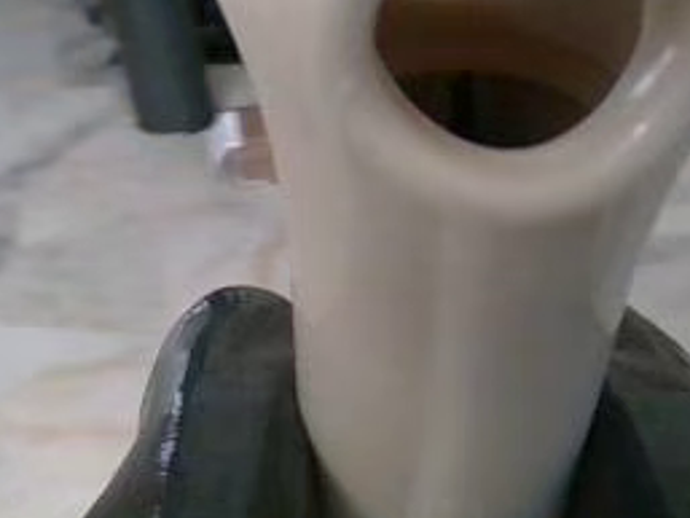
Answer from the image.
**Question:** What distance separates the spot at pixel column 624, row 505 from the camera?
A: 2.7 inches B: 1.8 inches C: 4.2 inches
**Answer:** A: 2.7 inches

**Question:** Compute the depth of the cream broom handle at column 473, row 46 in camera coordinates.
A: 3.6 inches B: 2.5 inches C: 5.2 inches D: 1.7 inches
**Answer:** B: 2.5 inches

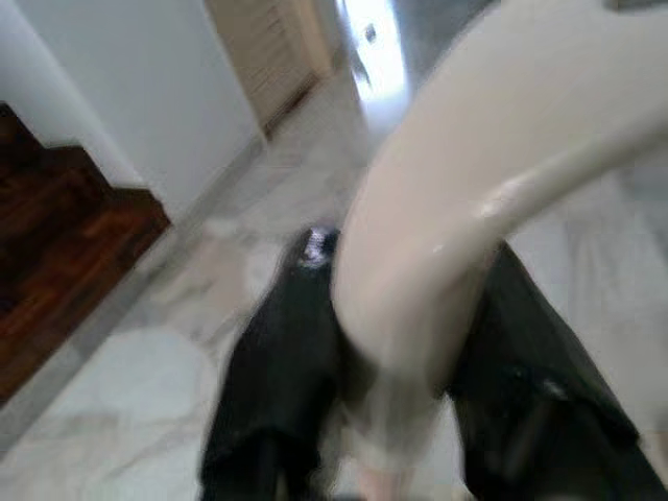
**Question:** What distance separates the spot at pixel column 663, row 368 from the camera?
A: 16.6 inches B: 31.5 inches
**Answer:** B: 31.5 inches

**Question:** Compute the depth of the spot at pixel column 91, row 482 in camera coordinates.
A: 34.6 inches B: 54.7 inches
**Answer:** A: 34.6 inches

